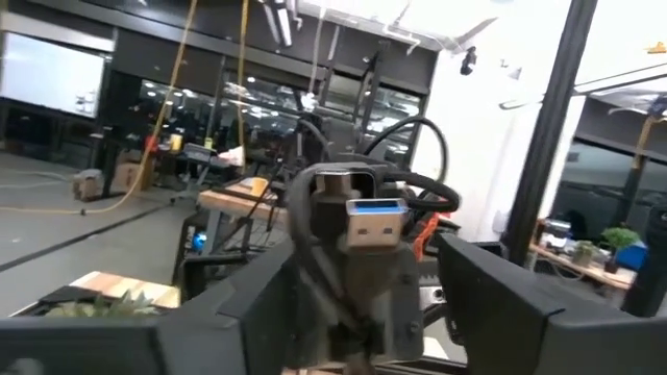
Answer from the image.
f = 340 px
> I want to know how far the spot at (282,93) is from the camera.
Approx. 15.2 feet.
> Find the depth of the spot at (477,131).
Approx. 14.0 feet.
> What's the distance to the spot at (463,136) from the camera position?
Approx. 14.5 feet.
> Which one is closer to the lens, the spot at (217,102) or the spot at (7,274), in this image?
The spot at (7,274).
> Give me the difference in range between the spot at (339,97) and the spot at (540,113), the first being farther.
Approx. 13.9 feet.
